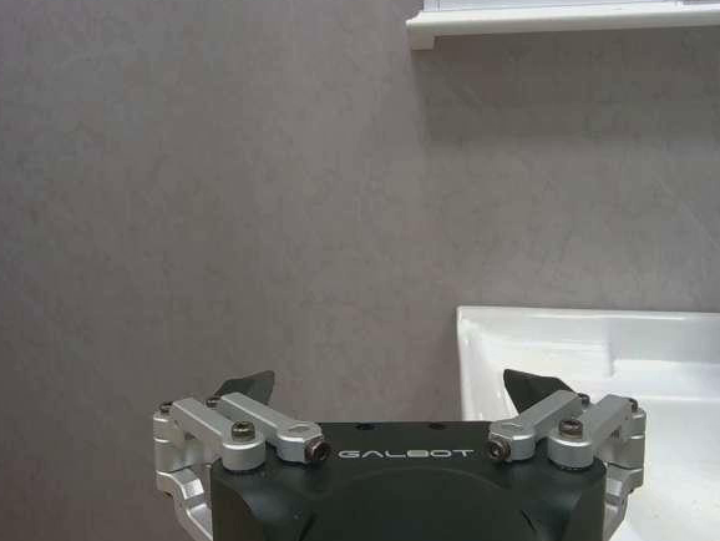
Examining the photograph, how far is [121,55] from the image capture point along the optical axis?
0.717m

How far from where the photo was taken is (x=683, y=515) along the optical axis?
56.6 cm

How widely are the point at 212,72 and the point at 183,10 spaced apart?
0.299 feet

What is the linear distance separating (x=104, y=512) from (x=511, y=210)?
3.111 feet

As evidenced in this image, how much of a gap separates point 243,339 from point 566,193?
1.786 feet

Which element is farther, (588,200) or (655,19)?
(588,200)

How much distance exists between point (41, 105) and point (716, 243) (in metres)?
1.012

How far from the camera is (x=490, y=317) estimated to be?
71.6cm

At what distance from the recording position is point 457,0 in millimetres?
551

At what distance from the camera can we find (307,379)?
2.681 feet

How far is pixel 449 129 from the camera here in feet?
2.231

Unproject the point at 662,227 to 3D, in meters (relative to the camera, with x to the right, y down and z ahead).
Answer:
(0.419, -0.060, 0.674)

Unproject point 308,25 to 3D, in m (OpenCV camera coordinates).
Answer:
(-0.071, -0.337, 0.672)

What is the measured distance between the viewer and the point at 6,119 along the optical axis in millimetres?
767

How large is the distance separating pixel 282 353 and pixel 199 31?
49.9 cm

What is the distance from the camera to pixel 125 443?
35.66 inches

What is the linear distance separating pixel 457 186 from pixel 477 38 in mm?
196

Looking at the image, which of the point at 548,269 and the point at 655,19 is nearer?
the point at 655,19

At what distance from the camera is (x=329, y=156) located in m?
0.714

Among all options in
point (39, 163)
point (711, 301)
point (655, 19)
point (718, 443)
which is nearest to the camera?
point (655, 19)

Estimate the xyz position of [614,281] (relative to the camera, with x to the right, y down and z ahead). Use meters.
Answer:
(0.367, 0.015, 0.703)

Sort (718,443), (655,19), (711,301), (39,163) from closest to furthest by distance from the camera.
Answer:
(655,19) < (718,443) < (711,301) < (39,163)

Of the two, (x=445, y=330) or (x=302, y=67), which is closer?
(x=302, y=67)
